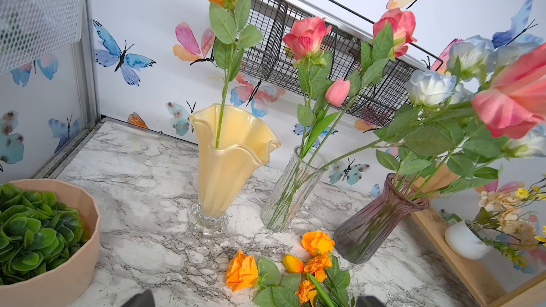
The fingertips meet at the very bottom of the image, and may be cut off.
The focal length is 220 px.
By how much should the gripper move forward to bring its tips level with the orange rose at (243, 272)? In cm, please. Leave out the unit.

20.9

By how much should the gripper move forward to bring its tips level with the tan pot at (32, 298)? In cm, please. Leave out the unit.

9.4

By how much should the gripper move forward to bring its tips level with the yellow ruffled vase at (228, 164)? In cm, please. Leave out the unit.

23.8

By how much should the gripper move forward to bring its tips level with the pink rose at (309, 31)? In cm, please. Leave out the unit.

37.3

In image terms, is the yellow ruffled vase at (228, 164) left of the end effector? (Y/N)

Y.

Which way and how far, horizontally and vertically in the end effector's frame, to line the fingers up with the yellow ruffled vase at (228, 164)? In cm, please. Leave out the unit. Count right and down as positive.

(-3.8, 3.6)

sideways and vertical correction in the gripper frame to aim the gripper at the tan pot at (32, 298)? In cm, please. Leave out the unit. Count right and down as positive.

(-23.9, 12.2)

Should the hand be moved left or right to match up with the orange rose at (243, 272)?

left

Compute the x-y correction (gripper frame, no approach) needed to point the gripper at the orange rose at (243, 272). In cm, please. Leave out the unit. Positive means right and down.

(-1.8, 21.5)

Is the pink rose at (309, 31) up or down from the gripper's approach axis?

up

